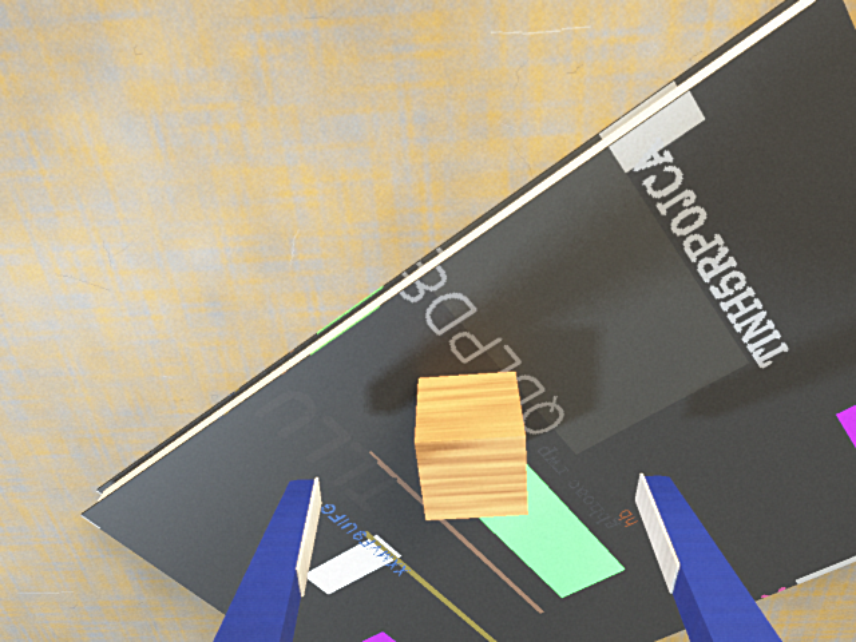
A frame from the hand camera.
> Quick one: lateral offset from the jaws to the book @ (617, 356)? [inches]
right: 1.3 in
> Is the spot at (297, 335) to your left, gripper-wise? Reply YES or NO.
YES
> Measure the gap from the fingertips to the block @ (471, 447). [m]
approximately 0.017 m
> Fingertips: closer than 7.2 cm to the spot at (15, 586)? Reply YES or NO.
NO
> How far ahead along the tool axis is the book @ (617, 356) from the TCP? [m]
approximately 0.018 m
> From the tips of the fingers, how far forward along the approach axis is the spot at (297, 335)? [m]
approximately 0.030 m
